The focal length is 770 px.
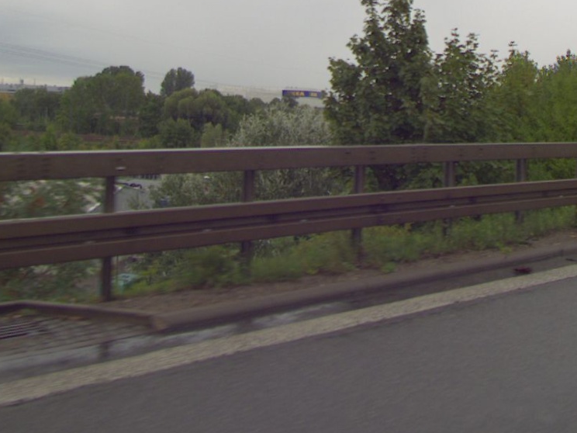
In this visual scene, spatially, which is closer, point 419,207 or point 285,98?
point 419,207

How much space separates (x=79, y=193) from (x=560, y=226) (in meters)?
6.04

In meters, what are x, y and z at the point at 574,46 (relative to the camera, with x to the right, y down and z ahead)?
(18.79, -10.69, 49.37)

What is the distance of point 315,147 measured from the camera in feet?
22.7

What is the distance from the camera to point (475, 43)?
47.8ft

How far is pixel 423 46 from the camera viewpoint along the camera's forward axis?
14.9 metres

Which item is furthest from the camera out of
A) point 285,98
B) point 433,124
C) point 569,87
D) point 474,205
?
point 285,98

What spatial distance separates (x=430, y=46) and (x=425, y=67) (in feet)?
5.79

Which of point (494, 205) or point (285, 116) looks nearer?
point (494, 205)

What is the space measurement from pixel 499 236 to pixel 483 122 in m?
6.27

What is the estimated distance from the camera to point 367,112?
1508 centimetres

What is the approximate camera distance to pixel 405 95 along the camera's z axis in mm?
14568

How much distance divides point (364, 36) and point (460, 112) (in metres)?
2.42

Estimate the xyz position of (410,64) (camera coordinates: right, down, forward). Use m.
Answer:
(2.35, -2.78, 14.44)

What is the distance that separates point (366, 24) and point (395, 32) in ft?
2.50

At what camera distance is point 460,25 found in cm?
1480

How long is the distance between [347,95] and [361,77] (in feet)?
1.98

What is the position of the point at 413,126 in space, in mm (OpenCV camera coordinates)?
(2453, -1683, 14804)

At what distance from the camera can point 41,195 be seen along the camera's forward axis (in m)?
9.07

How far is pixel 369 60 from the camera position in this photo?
14.7m

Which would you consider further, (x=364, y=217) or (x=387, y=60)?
(x=387, y=60)

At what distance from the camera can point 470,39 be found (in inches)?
571

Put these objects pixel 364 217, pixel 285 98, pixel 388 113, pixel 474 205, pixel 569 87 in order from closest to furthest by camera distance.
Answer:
pixel 364 217 → pixel 474 205 → pixel 388 113 → pixel 569 87 → pixel 285 98
